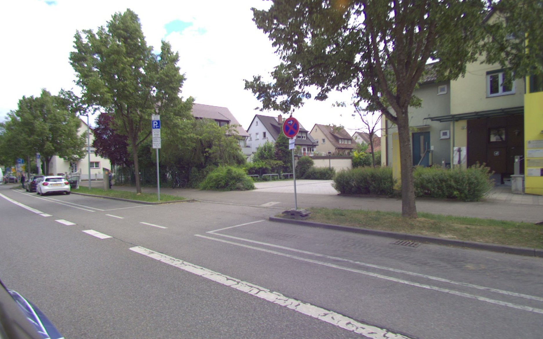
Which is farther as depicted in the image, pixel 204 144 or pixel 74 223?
pixel 204 144

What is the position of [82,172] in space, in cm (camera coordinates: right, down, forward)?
(-3502, 60, 5299)

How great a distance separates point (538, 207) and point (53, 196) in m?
25.9

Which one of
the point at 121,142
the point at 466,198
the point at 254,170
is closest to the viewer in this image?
the point at 466,198

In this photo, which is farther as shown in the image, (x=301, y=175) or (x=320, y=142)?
(x=320, y=142)

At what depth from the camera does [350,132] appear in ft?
38.6

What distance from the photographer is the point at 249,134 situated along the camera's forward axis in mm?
56164

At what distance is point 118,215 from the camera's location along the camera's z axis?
34.5ft

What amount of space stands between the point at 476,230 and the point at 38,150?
4219cm

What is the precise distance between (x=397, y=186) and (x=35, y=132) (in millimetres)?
37944

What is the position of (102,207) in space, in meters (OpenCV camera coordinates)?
(-7.62, 1.68, 12.92)

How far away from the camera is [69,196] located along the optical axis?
19939 mm

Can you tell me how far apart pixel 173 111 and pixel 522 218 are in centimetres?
1561

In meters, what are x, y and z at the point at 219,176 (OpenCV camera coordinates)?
(-3.23, 0.42, 17.84)

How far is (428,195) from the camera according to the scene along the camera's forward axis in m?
10.8

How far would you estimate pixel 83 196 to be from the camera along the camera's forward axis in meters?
19.6

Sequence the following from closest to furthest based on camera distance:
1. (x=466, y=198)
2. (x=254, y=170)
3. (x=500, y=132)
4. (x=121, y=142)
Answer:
(x=466, y=198)
(x=500, y=132)
(x=254, y=170)
(x=121, y=142)

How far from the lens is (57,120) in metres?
34.6

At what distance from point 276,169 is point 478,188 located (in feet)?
62.4

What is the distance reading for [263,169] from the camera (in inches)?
1007

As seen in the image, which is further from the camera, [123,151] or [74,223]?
[123,151]

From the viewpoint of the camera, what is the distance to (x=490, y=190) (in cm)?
958

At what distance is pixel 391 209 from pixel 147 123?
1648cm
